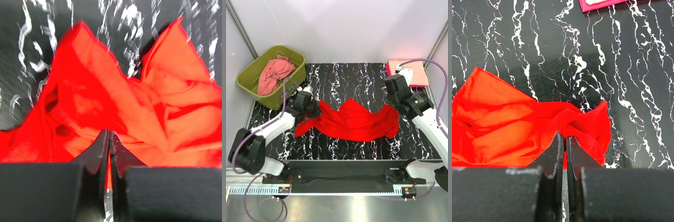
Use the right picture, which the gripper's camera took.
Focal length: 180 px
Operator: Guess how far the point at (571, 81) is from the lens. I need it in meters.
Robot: The depth is 0.421 m.
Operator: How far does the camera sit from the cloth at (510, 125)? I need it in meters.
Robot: About 0.390 m.
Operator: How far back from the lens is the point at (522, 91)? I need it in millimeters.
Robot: I'd estimate 422 mm.
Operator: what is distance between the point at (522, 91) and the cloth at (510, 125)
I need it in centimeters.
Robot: approx 8.5 cm
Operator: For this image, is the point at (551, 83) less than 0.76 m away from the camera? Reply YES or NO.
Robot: YES.
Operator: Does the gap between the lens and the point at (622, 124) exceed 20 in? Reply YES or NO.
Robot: NO.
